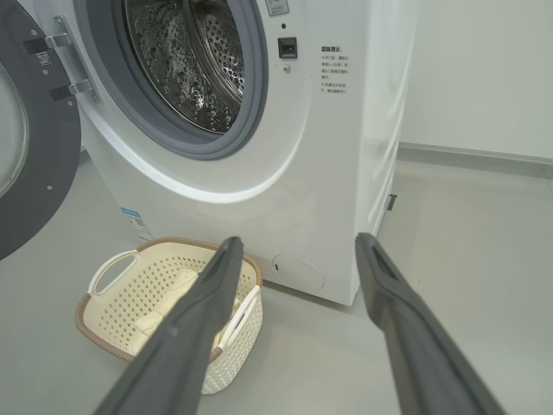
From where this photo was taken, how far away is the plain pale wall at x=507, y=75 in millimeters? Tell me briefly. It's about 723 mm away.
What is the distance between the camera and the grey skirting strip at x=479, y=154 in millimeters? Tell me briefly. Somewhere near 876 mm.
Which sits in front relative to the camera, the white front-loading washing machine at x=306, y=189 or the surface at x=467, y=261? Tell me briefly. It looks like the white front-loading washing machine at x=306, y=189 is nearer.
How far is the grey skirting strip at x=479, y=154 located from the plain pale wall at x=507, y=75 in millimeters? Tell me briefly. approx 245 mm
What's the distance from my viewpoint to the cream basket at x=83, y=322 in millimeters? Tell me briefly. Estimated at 468 mm.
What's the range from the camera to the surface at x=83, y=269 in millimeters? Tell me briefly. Around 773 mm.
